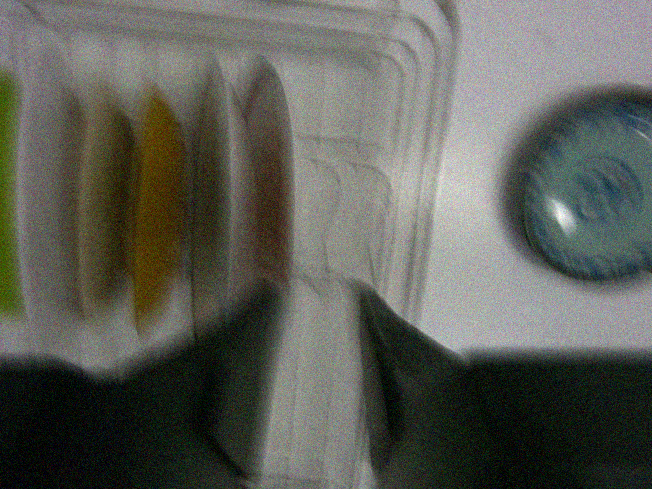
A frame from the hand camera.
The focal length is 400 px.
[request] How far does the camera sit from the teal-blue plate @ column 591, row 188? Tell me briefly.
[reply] About 31 cm from the camera.
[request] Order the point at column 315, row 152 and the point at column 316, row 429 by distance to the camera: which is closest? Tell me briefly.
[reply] The point at column 315, row 152.
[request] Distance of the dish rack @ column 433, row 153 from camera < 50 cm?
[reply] yes
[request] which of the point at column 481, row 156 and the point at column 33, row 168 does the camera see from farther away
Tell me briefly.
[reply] The point at column 481, row 156 is more distant.
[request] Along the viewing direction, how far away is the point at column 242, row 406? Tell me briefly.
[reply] It's about 9 cm away.
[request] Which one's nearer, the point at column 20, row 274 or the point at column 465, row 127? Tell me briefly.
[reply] The point at column 20, row 274 is nearer.
